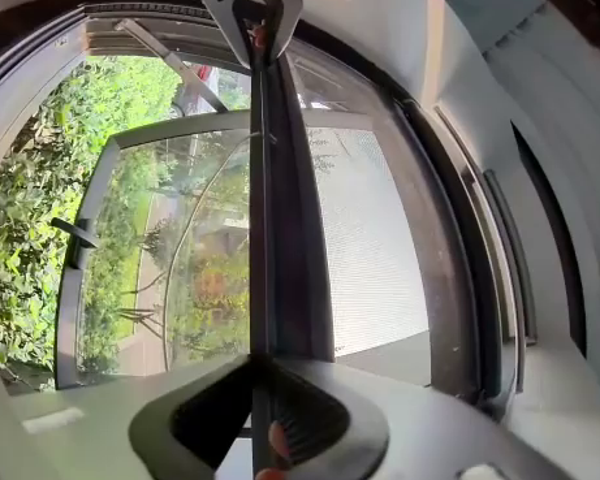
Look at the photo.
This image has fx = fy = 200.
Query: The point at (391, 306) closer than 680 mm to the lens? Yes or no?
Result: yes
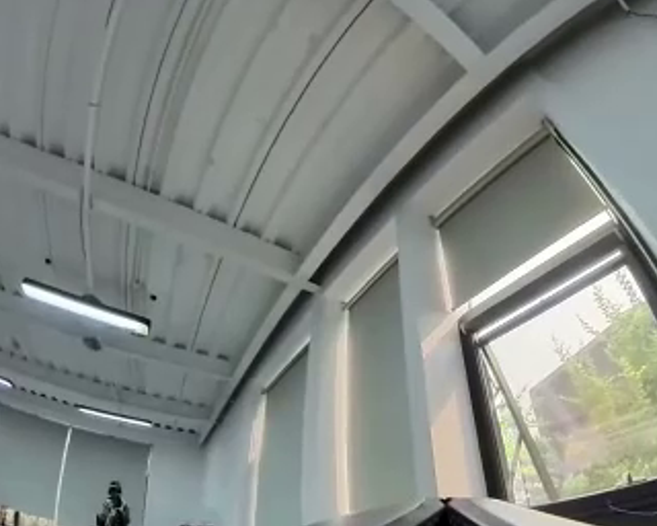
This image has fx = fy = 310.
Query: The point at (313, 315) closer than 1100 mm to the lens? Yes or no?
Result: no
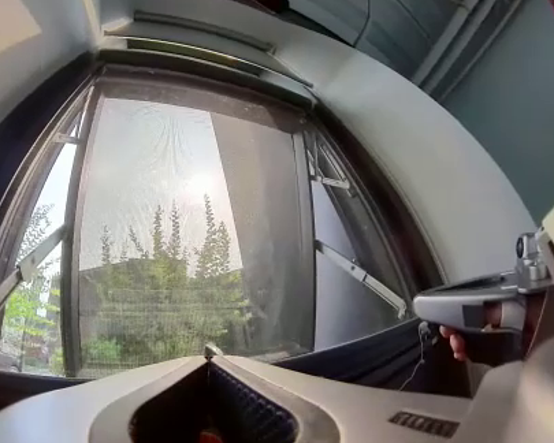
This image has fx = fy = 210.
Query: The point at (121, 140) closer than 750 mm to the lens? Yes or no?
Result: yes
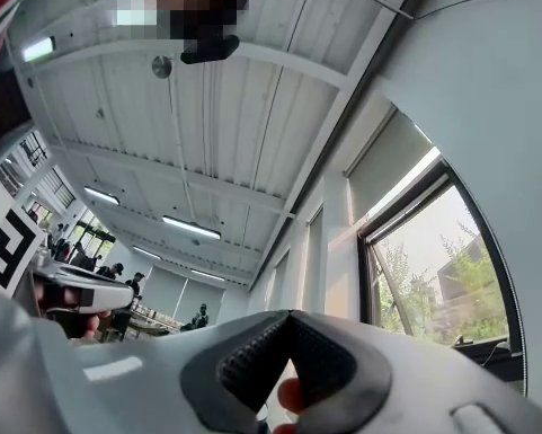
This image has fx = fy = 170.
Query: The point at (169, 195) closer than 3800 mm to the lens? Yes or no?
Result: yes
